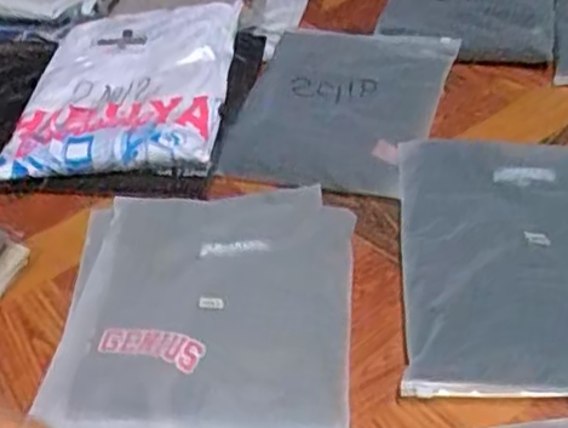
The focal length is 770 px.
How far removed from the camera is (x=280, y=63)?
3.238 ft

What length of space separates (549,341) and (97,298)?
1.214 feet

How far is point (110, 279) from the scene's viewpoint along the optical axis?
67.7 centimetres

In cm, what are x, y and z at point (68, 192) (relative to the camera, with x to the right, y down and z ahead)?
(-23.1, -2.3, 83.2)

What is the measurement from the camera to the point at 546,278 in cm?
64.9

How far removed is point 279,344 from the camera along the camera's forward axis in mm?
597

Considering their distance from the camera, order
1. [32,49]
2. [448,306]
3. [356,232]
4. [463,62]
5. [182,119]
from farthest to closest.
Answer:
1. [32,49]
2. [463,62]
3. [182,119]
4. [356,232]
5. [448,306]

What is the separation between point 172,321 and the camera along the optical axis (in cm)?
61.7

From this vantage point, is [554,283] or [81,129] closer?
[554,283]

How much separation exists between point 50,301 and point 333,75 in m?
0.408

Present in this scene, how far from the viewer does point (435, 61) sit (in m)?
0.925

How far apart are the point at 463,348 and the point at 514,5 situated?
57.4 centimetres

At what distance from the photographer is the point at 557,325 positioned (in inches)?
24.07

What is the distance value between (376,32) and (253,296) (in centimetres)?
49.7

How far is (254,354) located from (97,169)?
0.326m

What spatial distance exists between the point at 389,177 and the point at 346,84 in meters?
0.153

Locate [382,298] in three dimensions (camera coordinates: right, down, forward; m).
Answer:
(0.086, 0.074, 0.675)

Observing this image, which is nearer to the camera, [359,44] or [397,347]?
[397,347]

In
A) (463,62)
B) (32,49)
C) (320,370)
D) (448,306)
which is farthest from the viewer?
(32,49)

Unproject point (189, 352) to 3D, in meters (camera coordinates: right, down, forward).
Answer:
(-0.071, 0.104, 0.588)

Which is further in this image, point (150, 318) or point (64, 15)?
point (64, 15)

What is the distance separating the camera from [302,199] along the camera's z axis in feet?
2.475

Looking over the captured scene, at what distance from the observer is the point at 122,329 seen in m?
0.619
